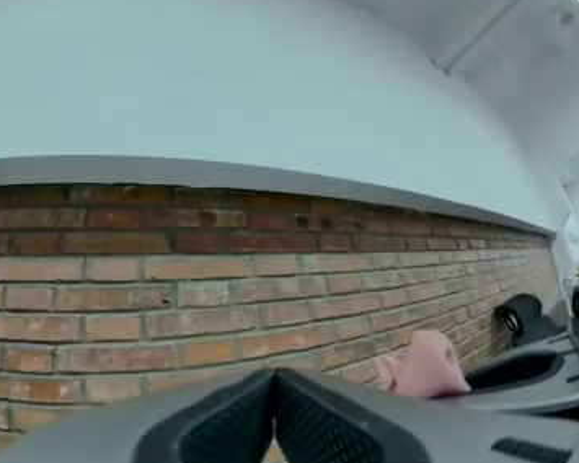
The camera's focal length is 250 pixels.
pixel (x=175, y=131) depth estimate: 430mm
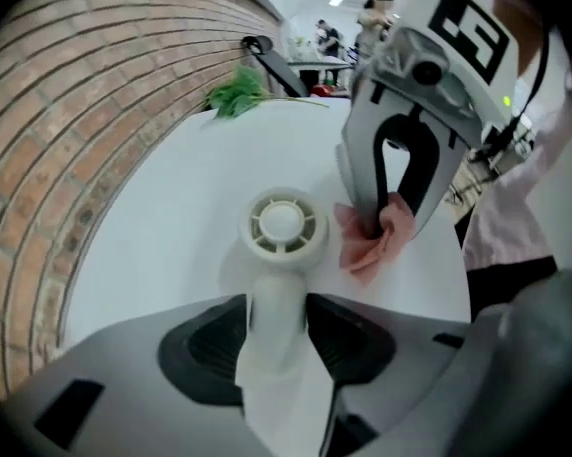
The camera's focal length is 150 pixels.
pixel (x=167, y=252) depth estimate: 150mm
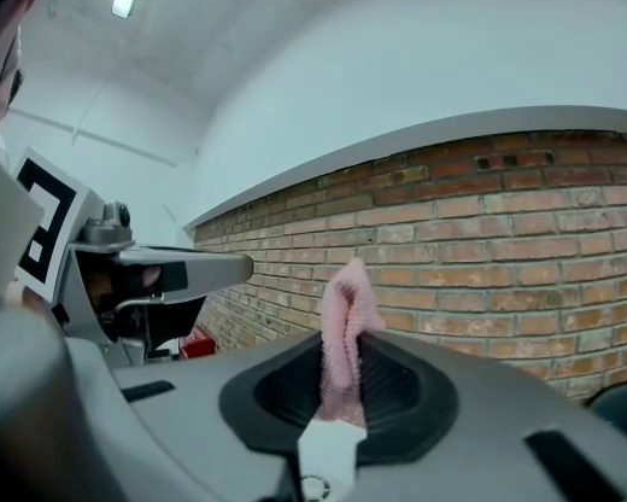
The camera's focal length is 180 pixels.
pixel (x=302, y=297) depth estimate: 679mm
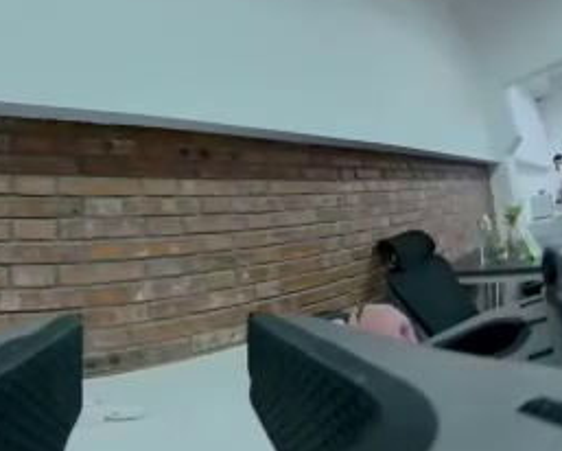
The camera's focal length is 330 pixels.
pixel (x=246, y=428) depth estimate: 588mm
